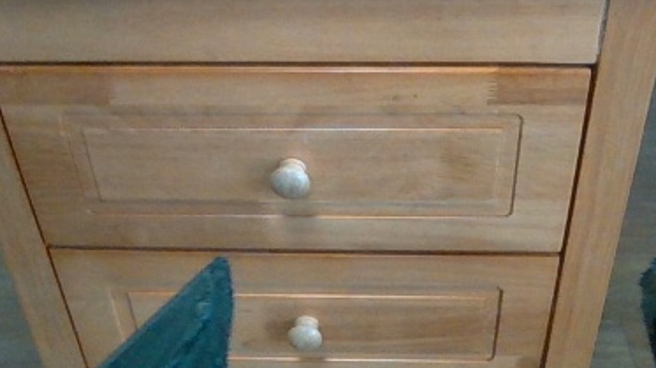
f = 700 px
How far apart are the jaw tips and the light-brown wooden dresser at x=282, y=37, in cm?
Approx. 33.6 centimeters

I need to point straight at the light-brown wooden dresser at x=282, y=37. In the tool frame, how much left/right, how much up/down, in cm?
6.1 centimeters to the left / 10.0 centimeters down

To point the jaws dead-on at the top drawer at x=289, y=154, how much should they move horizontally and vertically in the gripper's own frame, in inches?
2.4 inches to the left / 7.2 inches down

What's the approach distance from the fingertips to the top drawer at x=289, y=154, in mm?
Approx. 314 millimeters

